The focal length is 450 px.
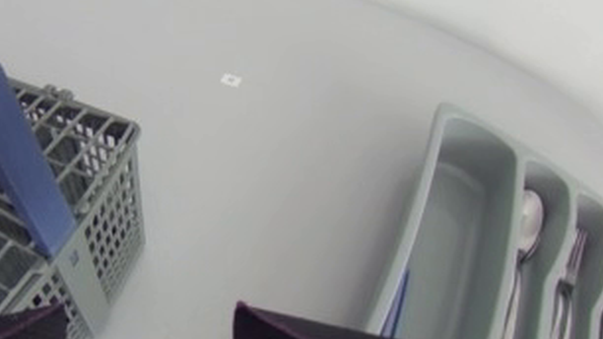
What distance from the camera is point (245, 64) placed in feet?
1.491

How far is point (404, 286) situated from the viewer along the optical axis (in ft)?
1.059

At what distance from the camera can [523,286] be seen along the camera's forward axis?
346 millimetres

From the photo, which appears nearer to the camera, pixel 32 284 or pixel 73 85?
pixel 32 284

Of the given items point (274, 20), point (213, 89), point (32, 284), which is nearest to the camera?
point (32, 284)

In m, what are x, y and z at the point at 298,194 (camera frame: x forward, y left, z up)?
(0.360, 0.002, -0.019)

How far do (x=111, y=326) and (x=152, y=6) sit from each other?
39.4cm

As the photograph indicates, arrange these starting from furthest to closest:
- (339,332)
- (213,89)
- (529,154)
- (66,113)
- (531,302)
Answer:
(213,89) > (529,154) > (531,302) > (66,113) > (339,332)

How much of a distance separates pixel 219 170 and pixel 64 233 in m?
0.203

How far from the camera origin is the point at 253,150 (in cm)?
37.9

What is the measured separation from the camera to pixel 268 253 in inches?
12.60

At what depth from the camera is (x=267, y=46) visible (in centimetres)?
48.2

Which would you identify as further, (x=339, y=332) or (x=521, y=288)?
(x=521, y=288)

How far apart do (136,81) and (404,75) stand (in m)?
0.295

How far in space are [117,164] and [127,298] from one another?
0.401ft

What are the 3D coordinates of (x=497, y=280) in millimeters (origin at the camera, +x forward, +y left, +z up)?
(292, -145, -73)

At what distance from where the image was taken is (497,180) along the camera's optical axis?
38.3cm

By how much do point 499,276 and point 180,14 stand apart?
0.432 metres

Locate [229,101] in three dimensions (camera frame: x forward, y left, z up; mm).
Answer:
(412, 66, 64)

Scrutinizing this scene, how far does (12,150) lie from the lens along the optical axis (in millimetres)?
119

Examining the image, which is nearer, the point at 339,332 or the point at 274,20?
the point at 339,332

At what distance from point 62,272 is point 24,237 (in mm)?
23

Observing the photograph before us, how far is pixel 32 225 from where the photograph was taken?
0.141 m
